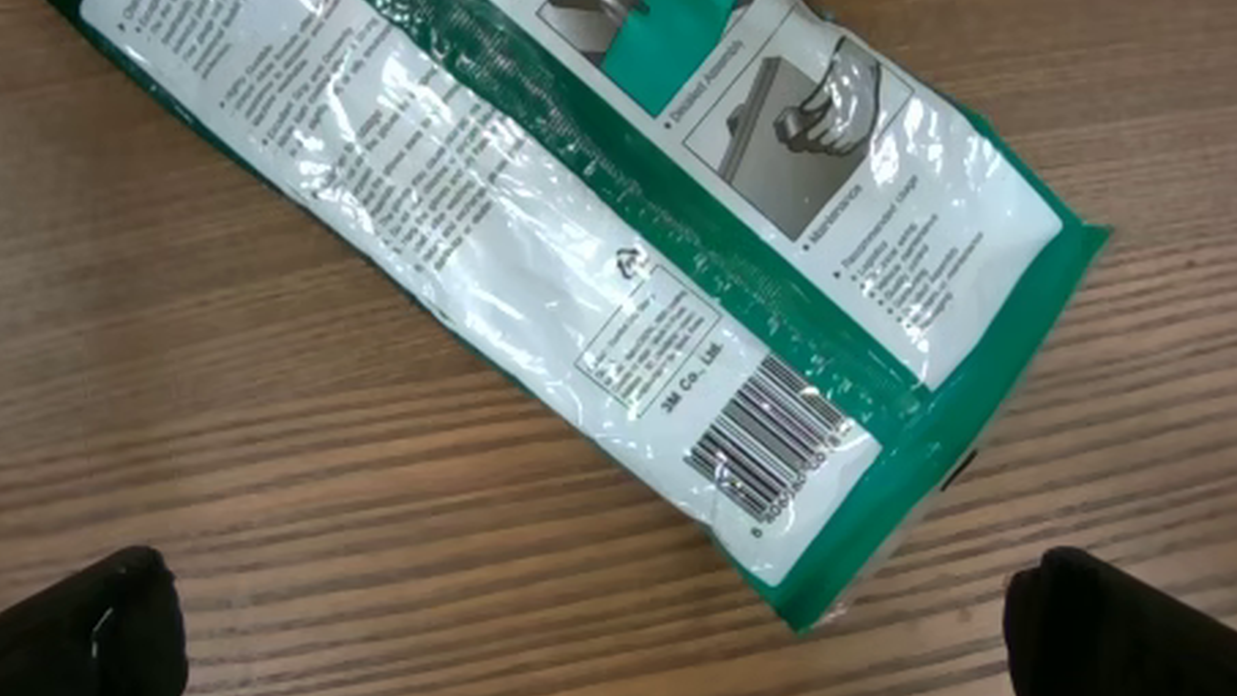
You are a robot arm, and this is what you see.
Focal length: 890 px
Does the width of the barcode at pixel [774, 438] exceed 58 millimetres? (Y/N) N.
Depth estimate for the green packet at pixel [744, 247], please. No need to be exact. 224 millimetres.
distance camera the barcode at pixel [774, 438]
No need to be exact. 231 millimetres.
